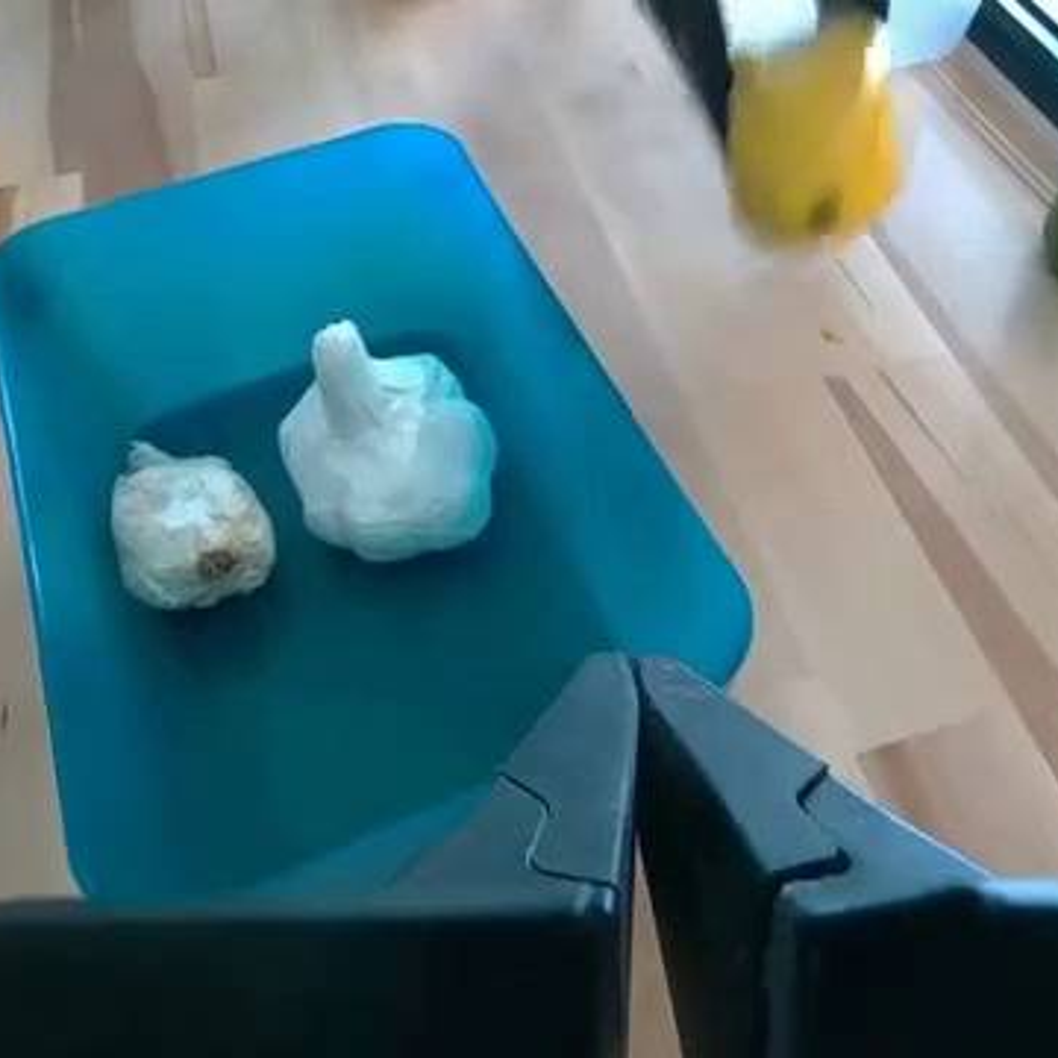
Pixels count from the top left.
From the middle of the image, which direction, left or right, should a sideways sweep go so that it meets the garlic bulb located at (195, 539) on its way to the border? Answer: left
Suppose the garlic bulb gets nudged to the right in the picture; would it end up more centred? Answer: yes
